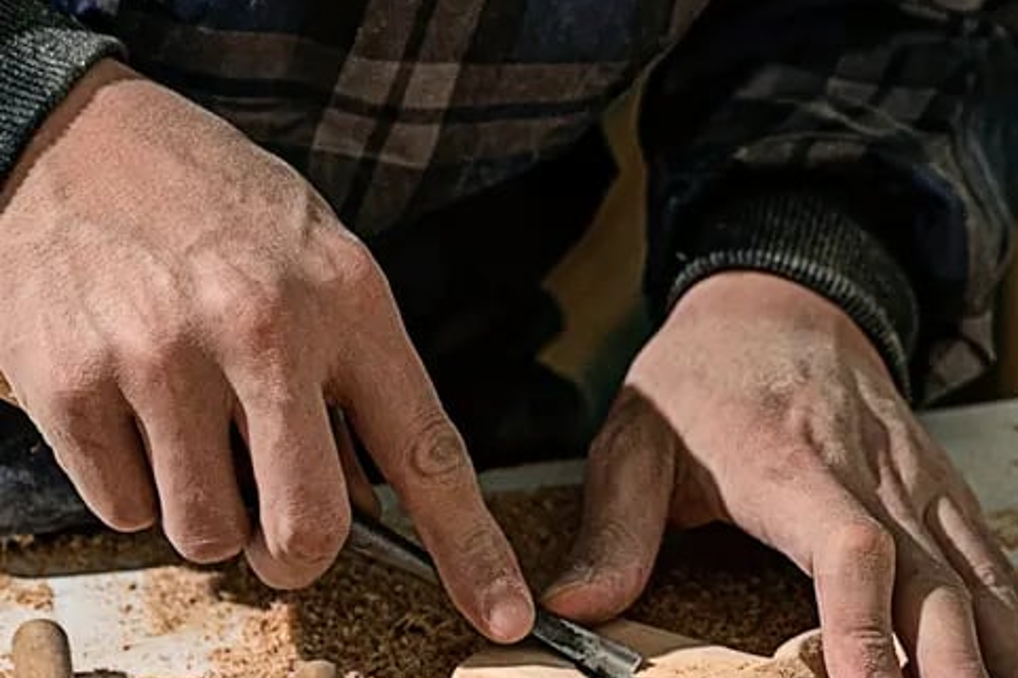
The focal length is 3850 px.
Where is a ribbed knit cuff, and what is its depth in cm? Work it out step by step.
Position in the image: (807, 262)
Endpoints: (695, 218), (917, 309)
Apparent span = √((917 − 695)² + (309 − 218)²) = 240 px
Real span ≈ 7.5 cm
Depth = focal length × real span / apparent span = 3850 × 7.5 / 240 = 120.3 cm
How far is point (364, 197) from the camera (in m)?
1.201
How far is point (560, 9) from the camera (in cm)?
118.1
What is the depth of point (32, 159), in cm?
104.2
